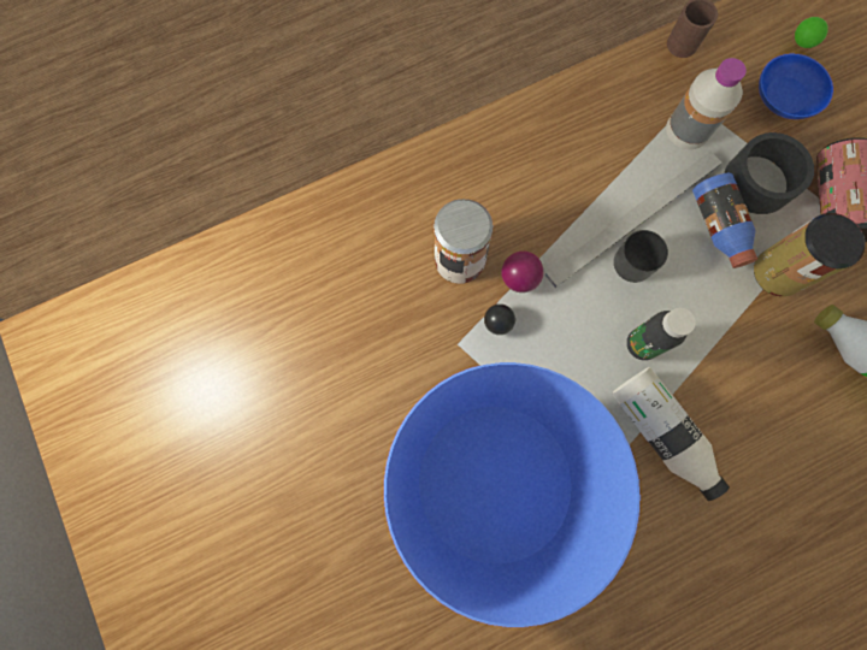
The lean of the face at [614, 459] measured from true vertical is 4°.
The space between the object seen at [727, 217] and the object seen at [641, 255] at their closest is 7 cm.
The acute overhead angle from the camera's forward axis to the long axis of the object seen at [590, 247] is 55°.
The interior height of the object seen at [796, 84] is 2 cm.
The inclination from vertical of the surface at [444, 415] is 16°.
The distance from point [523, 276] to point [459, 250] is 11 cm.
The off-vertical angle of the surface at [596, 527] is 9°.
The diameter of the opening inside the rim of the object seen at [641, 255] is 5 cm.
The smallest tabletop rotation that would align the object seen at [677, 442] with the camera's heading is 32°.
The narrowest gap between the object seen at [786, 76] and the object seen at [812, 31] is 3 cm.
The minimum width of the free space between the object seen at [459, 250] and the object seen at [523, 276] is 2 cm.
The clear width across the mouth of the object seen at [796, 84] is 9 cm.
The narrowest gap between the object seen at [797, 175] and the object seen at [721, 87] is 4 cm.
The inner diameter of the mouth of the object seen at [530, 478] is 23 cm.
